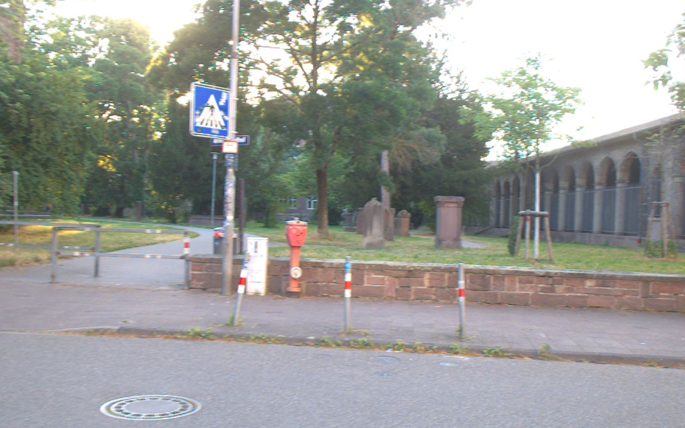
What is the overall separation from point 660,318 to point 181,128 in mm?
46456

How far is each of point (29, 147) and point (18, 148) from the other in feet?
2.44

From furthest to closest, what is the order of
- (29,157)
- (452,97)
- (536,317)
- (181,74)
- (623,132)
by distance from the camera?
(452,97) > (623,132) > (181,74) > (29,157) > (536,317)

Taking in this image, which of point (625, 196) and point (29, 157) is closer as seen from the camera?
point (29, 157)

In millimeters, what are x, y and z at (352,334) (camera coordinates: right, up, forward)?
(126, -1508, 9269)

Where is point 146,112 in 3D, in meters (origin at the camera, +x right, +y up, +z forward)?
(-21.37, 10.60, 76.88)

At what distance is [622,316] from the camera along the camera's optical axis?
37.4ft

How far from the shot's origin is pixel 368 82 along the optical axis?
91.3ft

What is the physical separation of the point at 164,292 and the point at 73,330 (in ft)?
10.6

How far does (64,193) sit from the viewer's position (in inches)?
981

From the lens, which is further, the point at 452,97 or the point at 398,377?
the point at 452,97

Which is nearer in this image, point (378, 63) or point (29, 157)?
point (29, 157)

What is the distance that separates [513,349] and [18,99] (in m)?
19.9

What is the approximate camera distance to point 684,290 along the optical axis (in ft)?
38.9

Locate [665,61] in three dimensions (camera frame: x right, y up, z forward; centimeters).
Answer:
(515, 232, 1134)

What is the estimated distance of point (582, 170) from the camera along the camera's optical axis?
43994mm

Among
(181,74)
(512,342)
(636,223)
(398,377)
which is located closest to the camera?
(398,377)

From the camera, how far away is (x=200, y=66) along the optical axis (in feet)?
89.2

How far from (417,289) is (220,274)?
3.41m

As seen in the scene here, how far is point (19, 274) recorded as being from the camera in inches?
547

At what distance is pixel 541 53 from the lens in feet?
57.0

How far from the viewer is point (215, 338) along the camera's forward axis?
8907 mm

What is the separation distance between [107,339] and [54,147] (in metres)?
17.0
